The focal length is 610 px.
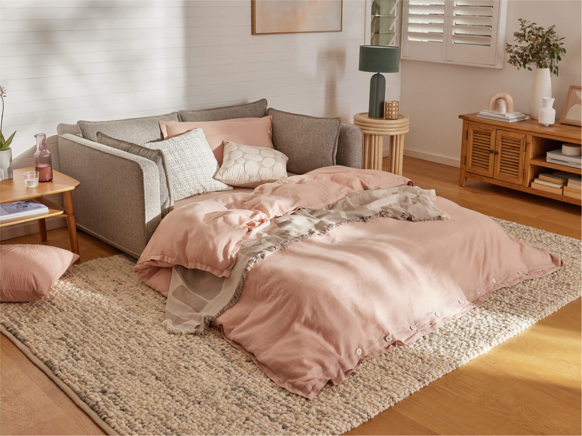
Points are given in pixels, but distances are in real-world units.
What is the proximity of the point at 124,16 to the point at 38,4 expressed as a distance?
1.83ft

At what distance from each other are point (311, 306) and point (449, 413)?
655mm

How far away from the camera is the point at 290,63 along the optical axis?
5.05 metres

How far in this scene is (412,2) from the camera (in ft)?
18.5

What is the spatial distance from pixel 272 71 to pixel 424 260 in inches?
103

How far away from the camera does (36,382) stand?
243 cm

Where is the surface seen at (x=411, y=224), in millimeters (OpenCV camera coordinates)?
(619, 31, 3117)

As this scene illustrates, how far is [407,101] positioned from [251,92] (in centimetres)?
189

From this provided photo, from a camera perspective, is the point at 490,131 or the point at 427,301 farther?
the point at 490,131

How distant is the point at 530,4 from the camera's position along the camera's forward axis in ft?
15.9

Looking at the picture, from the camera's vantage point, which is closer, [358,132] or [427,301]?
[427,301]

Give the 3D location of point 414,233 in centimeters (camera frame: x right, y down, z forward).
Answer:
(61, 8, 302)

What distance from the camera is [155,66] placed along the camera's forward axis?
4.27m

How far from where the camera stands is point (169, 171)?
11.1ft

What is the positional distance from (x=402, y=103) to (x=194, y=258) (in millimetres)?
3799

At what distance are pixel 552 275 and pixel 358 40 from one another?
2991mm

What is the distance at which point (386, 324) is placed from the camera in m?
2.61

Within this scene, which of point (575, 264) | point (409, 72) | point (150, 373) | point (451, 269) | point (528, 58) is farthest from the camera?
point (409, 72)

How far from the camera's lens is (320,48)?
17.1ft

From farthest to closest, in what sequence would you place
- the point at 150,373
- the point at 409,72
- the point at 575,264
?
the point at 409,72 > the point at 575,264 > the point at 150,373

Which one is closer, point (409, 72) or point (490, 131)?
point (490, 131)

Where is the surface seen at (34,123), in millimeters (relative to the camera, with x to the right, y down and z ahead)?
(-1601, -593, 3809)

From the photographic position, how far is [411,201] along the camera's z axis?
130 inches
